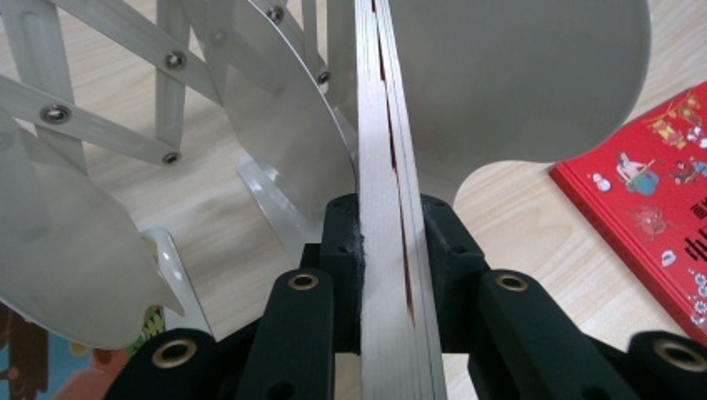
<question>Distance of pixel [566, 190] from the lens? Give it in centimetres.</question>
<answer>It's roughly 24.9 cm from the lens.</answer>
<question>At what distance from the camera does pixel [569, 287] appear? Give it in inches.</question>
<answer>8.8 in.</answer>
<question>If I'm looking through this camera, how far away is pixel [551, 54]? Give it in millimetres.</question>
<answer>Roughly 105 mm from the viewpoint.</answer>
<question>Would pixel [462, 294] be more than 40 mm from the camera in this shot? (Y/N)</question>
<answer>Y</answer>
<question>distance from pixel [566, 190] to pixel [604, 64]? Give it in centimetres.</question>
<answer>Around 17.8 cm, point to point.</answer>
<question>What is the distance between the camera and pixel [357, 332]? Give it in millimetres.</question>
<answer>Estimated at 77 mm.</answer>
